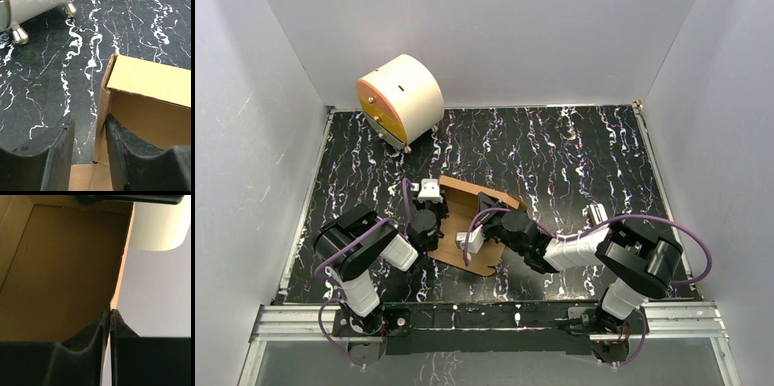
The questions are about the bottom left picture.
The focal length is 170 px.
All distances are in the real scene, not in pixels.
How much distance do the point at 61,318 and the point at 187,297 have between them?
1.721 feet

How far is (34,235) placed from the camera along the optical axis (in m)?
0.204

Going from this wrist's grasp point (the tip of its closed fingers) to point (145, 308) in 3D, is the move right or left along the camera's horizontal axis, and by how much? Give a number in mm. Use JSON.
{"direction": "right", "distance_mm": 170}

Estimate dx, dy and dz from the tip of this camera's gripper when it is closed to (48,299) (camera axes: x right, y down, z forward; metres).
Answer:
(-0.060, -0.010, 0.037)

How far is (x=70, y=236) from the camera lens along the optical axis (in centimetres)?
19.9

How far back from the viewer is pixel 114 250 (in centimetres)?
18.6

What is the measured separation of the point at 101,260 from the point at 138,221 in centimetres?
26.4

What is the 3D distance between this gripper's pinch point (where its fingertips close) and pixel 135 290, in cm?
48.0

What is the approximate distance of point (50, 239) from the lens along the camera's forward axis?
20.1 cm

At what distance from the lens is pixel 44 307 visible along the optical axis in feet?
0.604

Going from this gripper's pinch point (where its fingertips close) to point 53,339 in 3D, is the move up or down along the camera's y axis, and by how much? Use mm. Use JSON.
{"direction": "down", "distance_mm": 29}

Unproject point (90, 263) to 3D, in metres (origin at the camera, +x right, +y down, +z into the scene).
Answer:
(-0.005, -0.029, 0.188)

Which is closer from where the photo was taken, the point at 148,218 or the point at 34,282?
the point at 34,282

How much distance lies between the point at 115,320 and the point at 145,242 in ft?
1.220

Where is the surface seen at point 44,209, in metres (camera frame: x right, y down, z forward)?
(-0.059, -0.096, 0.211)

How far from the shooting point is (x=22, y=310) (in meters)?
0.188

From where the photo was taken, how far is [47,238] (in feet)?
0.662

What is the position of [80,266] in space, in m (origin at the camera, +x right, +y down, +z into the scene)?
(-0.015, -0.026, 0.189)

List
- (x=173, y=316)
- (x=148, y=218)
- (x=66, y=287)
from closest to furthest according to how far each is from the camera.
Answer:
1. (x=66, y=287)
2. (x=148, y=218)
3. (x=173, y=316)

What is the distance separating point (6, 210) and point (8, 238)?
0.090ft

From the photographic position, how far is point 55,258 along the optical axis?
0.195 metres

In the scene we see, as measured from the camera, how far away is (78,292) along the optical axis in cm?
18.2

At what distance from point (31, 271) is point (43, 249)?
0.027 m

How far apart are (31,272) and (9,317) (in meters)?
0.051

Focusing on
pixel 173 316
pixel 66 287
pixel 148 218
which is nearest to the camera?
pixel 66 287

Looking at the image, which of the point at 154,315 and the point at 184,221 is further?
the point at 154,315

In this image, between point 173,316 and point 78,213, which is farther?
point 173,316
